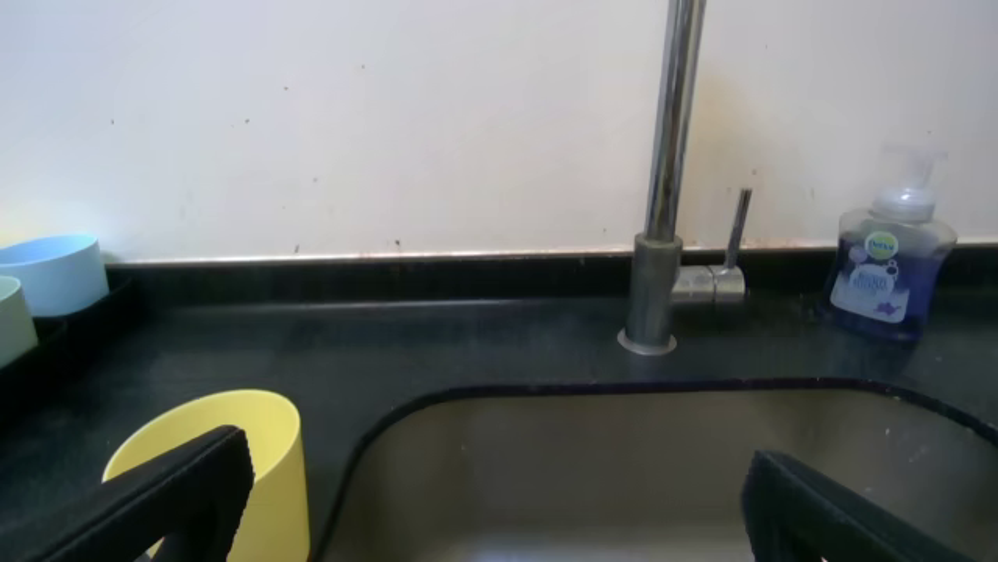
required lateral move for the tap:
right
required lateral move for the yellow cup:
left
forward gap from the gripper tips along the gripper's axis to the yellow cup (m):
0.12
